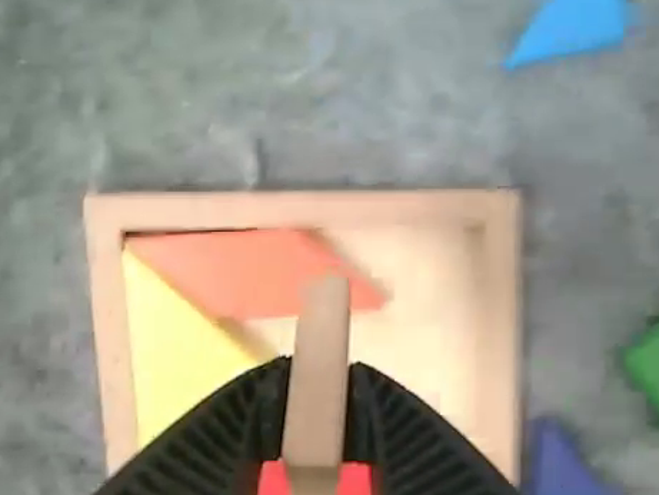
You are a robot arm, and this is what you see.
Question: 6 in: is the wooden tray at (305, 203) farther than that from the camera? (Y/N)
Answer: Y

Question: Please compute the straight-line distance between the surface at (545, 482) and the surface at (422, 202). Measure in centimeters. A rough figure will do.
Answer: about 10 cm

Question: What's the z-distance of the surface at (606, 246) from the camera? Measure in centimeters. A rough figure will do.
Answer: about 20 cm

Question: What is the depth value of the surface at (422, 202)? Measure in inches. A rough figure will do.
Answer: about 8 in

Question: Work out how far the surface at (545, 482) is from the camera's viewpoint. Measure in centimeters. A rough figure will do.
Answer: about 21 cm

